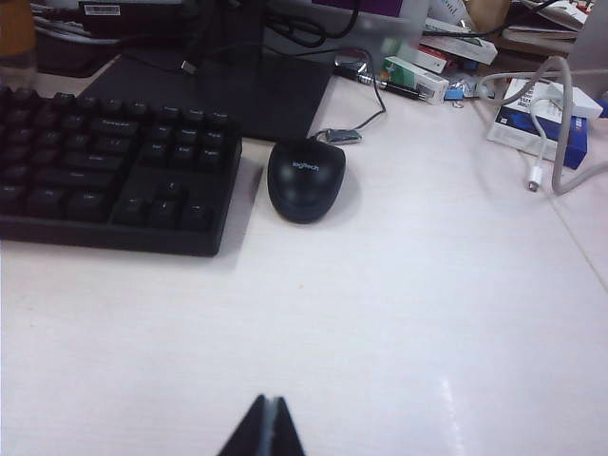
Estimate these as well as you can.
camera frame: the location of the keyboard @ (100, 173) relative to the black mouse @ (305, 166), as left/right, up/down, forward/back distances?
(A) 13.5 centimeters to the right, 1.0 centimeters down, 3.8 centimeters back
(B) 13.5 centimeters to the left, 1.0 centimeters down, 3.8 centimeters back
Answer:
(B)
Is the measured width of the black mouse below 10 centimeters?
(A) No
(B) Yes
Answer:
(B)
